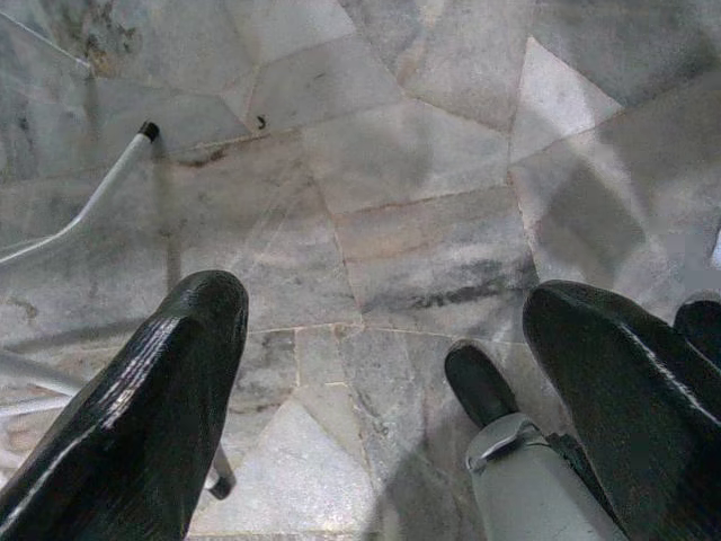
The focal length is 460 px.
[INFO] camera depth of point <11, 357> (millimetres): 513
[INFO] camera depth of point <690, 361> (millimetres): 64
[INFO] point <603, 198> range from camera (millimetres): 648
